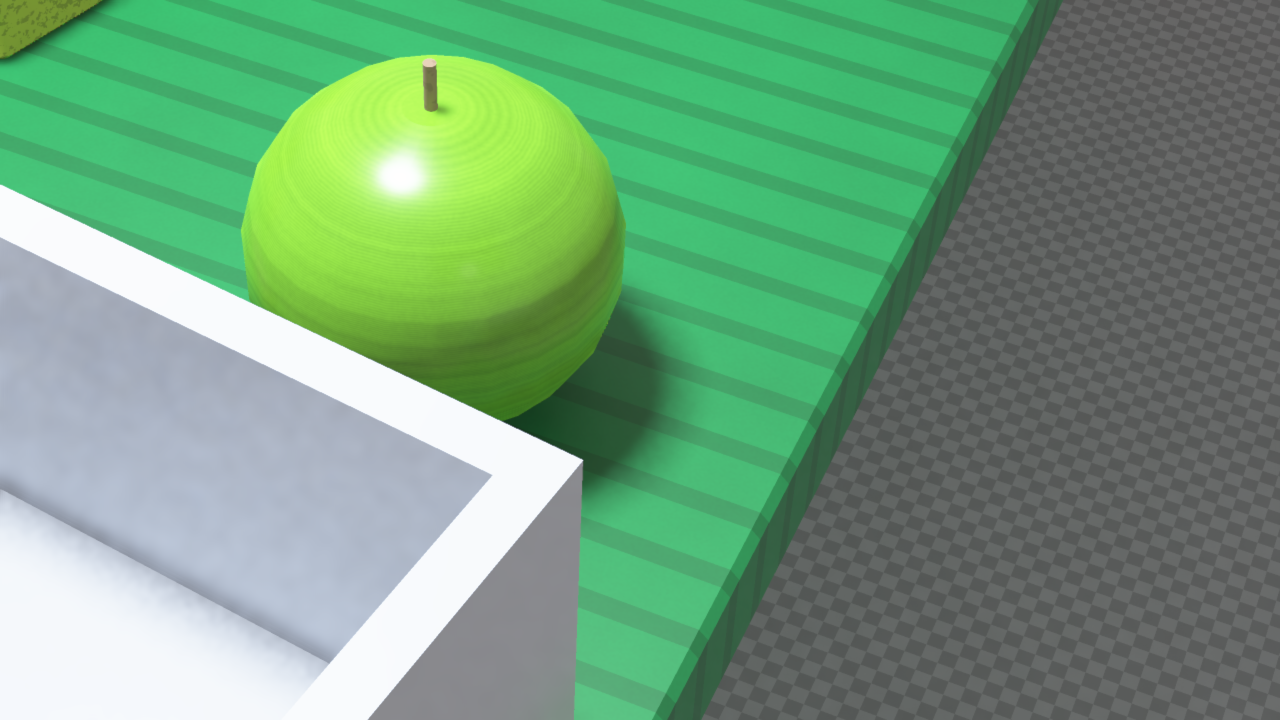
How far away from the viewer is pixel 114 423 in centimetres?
38.2

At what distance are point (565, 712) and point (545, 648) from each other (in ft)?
0.087

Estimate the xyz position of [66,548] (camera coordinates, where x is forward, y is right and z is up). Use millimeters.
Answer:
(411, -106, -35)

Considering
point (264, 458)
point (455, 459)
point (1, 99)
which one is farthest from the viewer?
point (1, 99)

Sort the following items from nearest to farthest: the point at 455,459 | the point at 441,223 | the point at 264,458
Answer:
1. the point at 455,459
2. the point at 264,458
3. the point at 441,223

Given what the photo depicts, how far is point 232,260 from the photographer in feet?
1.545

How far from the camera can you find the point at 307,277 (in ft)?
1.307

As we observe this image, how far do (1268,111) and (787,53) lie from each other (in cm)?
130.7

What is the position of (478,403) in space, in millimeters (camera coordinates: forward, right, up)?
(410, -30, -8)

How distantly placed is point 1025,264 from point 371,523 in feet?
4.255

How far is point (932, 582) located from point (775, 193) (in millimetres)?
939

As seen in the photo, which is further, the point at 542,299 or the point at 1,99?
the point at 1,99

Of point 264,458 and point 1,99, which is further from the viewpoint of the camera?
point 1,99

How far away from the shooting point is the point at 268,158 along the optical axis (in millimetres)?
413

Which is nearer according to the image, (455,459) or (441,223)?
(455,459)

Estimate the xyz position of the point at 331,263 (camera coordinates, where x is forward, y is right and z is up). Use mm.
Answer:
(395, -55, 17)

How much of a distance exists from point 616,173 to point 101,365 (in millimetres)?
155

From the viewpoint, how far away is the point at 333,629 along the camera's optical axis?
0.387 metres

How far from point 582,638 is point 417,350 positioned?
2.38 inches

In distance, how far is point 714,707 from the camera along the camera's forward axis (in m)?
1.329

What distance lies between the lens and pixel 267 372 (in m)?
0.347

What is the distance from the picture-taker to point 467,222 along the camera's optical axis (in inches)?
15.47

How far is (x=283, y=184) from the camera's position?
15.90 inches
